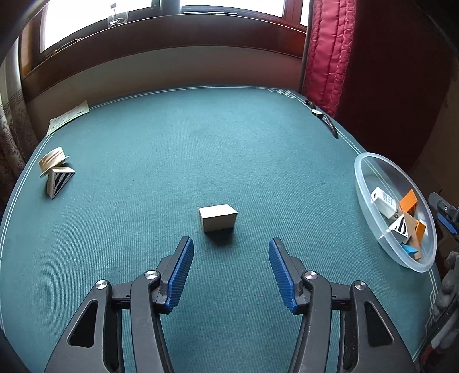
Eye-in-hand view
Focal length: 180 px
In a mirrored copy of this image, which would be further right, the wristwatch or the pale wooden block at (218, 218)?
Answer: the pale wooden block
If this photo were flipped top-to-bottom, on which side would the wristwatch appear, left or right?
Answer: right
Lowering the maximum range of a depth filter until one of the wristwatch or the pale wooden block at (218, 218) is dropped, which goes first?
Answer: the wristwatch
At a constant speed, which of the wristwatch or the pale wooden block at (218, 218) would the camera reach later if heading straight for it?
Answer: the wristwatch
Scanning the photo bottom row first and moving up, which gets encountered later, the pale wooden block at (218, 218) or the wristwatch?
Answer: the wristwatch
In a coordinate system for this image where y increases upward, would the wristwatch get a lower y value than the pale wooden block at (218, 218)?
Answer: no
